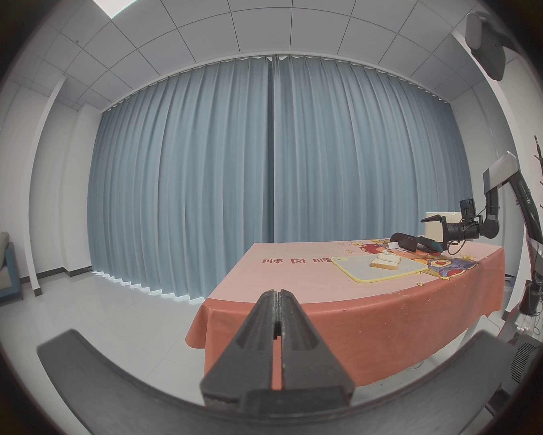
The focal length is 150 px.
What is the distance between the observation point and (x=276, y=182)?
1.257 metres

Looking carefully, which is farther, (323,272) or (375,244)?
(375,244)

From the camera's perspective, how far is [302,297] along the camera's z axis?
0.256 metres

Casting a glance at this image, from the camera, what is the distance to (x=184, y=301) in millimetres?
1312

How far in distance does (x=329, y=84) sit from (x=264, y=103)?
2.573ft

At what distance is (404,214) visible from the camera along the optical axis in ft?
4.118

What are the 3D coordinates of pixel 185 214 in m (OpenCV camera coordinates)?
(-0.835, -0.025, 1.334)

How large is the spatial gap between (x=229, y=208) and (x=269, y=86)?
4.520ft

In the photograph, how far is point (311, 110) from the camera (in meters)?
1.260

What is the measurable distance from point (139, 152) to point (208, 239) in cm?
139.6

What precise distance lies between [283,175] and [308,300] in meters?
1.154

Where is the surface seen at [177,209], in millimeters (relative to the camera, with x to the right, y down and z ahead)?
(-935, -83, 1341)

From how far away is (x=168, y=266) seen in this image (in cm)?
134.9

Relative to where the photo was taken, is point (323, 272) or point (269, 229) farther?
point (269, 229)

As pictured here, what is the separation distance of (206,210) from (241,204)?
1.179 ft

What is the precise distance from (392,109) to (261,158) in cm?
168.4

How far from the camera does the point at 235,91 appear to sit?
1300 mm

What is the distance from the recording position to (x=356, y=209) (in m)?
1.266

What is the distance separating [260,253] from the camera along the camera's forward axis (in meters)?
0.594

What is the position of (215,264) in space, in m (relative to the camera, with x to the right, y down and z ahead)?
(-0.539, 0.458, 1.358)

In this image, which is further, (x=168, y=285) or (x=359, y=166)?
(x=168, y=285)

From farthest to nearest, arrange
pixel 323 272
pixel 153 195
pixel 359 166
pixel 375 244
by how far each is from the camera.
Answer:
pixel 153 195
pixel 359 166
pixel 375 244
pixel 323 272

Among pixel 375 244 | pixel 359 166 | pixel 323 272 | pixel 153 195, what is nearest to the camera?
pixel 323 272
